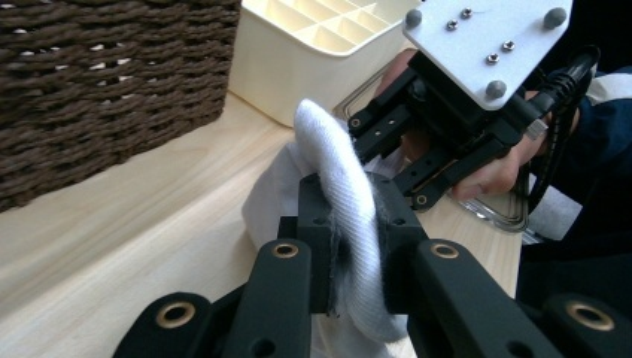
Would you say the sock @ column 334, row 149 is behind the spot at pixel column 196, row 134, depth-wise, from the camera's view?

no

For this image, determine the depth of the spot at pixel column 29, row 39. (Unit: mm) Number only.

119

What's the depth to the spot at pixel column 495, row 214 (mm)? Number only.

288

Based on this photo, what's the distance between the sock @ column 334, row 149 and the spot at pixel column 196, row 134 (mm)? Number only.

169

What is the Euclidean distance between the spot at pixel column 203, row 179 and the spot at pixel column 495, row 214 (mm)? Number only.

248

